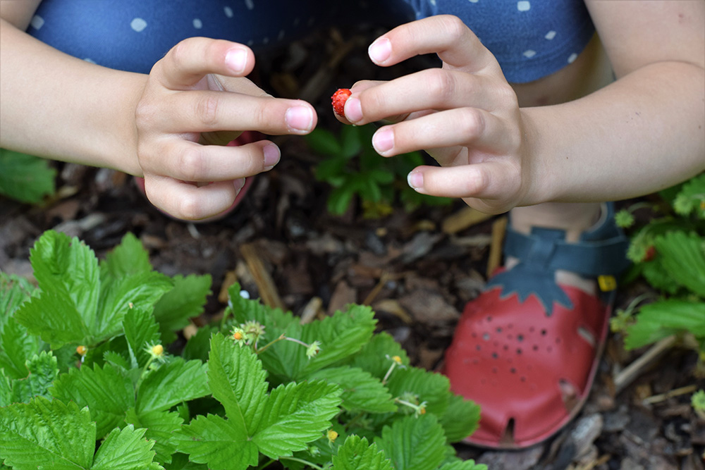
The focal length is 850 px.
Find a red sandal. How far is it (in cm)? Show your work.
Position in the image: (536, 335)
Edges: (483, 445), (608, 204)
Size in the image = sqrt((608 - 483)^2 + (445 - 204)^2) = 271 px
Actual size ≈ 14.3 cm
Distance = focal length * actual size / size in the image = 850 * 14.3 / 271 = 44.9 cm
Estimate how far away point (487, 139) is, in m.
0.277
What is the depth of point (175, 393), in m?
0.296
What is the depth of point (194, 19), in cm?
40.2
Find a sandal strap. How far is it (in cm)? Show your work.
Position in the image: (561, 257)
Edges: (488, 282), (627, 239)
Size in the image = sqrt((627 - 488)^2 + (282 - 239)^2) = 145 px
Actual size ≈ 7.9 cm
Distance = focal length * actual size / size in the image = 850 * 7.9 / 145 = 46.3 cm
